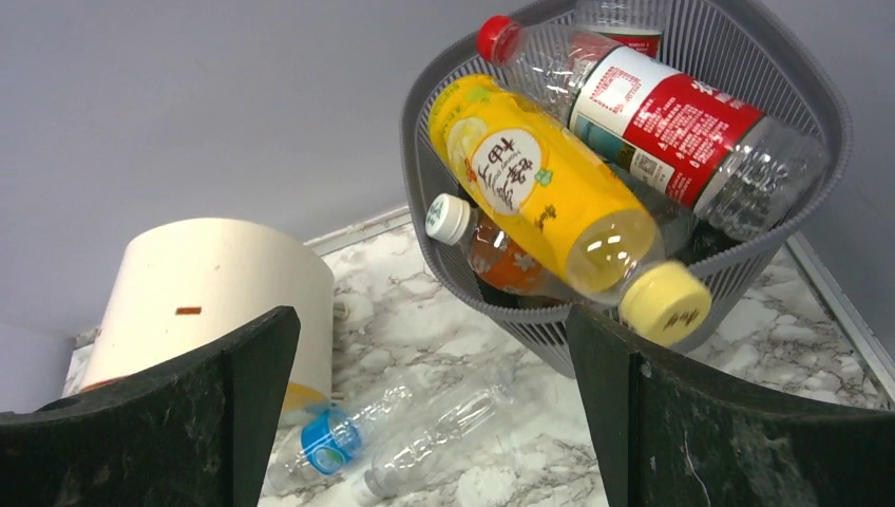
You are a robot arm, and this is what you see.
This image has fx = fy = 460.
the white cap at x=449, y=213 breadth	27 mm
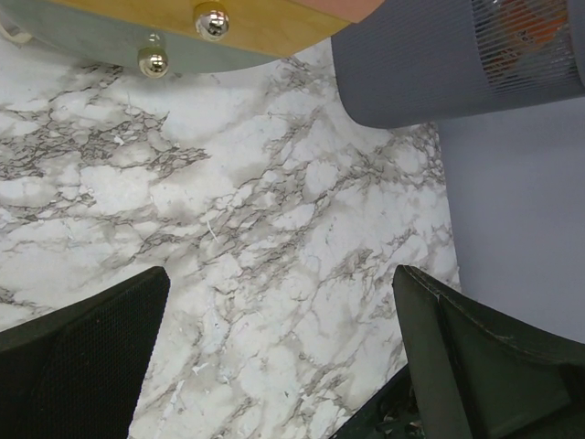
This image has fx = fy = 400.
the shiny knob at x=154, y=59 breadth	21 mm
